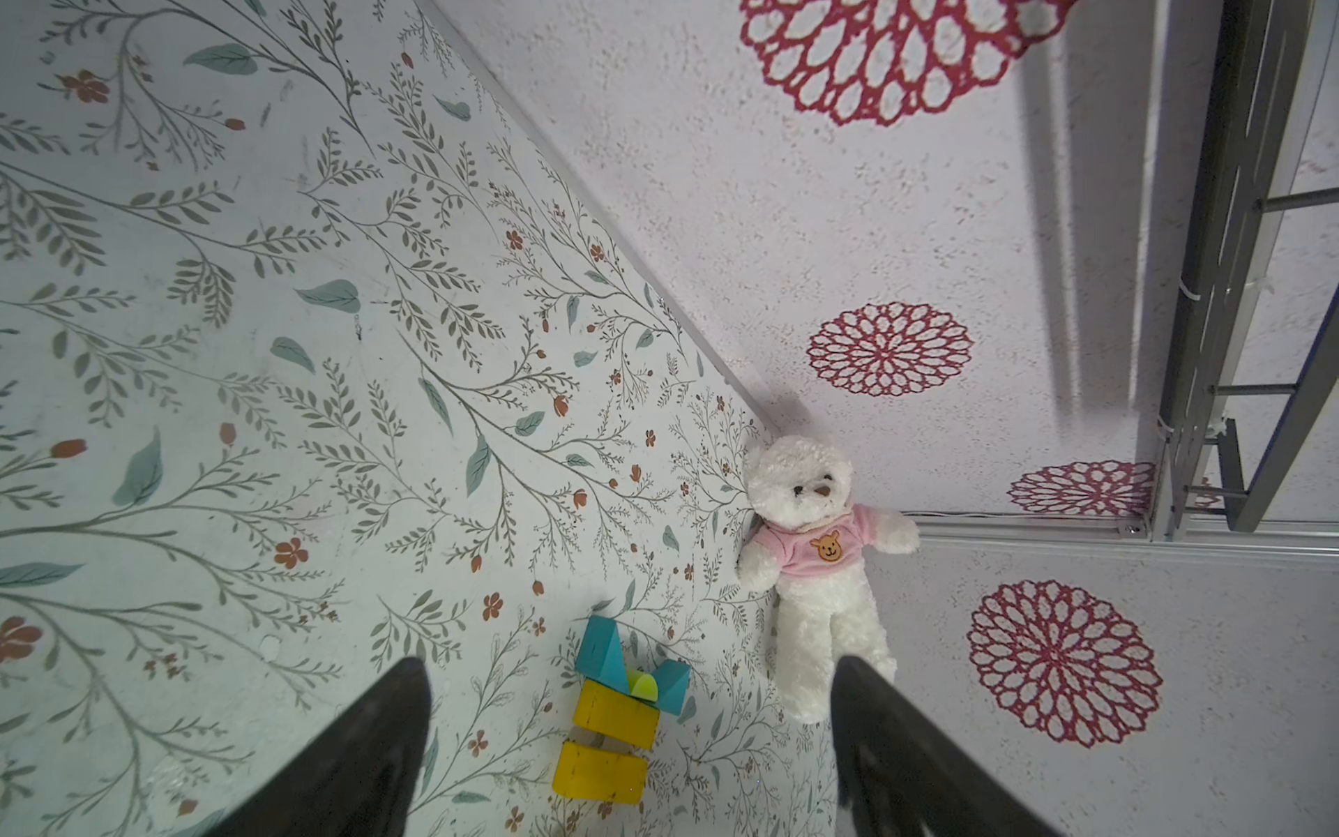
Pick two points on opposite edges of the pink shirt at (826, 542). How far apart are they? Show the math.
True size ≈ 13.2 cm
Opposite edges: (773, 554), (874, 533)
Apparent size = √((874 - 773)² + (554 - 533)²) = 103 px
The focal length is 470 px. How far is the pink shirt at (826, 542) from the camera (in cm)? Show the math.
Distance from the camera = focal length × true size / apparent size = 470 × 13.2 / 103 = 60.2 cm
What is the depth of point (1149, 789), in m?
0.595
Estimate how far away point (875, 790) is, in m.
0.082
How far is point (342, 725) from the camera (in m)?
0.073
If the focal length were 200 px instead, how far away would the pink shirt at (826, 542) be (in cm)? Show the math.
Distance from the camera = focal length × true size / apparent size = 200 × 13.2 / 103 = 25.6 cm
